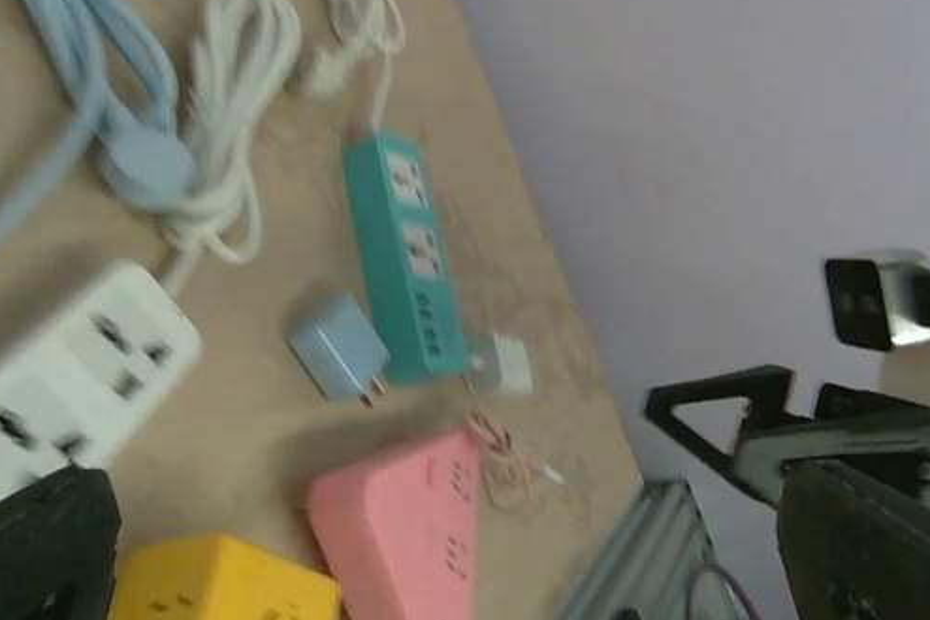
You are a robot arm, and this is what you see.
The white adapter located at column 63, row 402 sits toward which compass direction, west or east, if this photo was taken with the camera level and looking south? -> east
Sliding the white adapter located at column 63, row 402 straight sideways in the image until it meets the teal power strip located at column 401, row 244, which direction would it travel: right or left? -> right
Is the claim 'the teal power strip located at column 401, row 244 is nearer the camera than the white adapter located at column 63, row 402' false? -> yes
